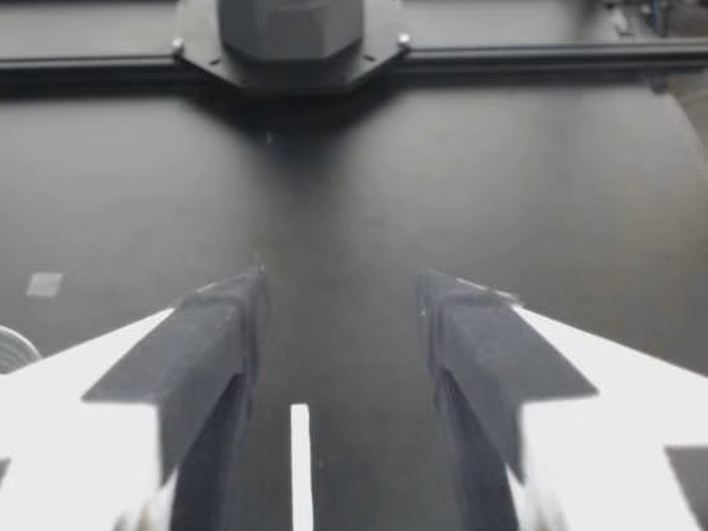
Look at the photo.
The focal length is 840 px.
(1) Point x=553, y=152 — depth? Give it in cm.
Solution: 60.9 centimetres
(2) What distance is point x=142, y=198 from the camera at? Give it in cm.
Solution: 56.7 centimetres
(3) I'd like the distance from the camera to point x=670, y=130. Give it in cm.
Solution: 63.0 centimetres
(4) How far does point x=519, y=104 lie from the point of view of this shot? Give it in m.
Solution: 0.650 metres
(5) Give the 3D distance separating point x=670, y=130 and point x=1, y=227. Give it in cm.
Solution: 48.3 centimetres
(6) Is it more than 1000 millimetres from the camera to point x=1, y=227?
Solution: no
